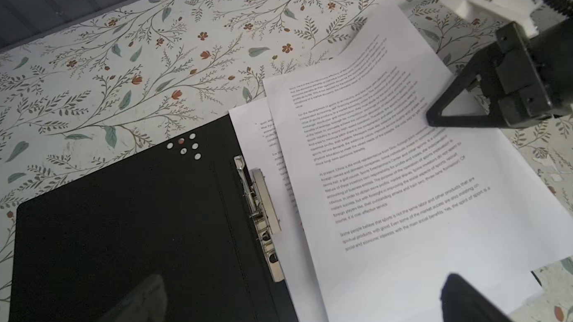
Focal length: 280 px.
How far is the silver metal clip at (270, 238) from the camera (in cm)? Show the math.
True size ≈ 11.6 cm
Edge pixels: (248, 169), (283, 278)
Apparent size = √((283 - 248)² + (278 - 169)²) = 114 px
Depth = focal length · true size / apparent size = 280 · 11.6 / 114 = 28.5 cm
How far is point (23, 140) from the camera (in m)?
0.388
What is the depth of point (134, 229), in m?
0.315
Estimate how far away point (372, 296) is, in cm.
26.1
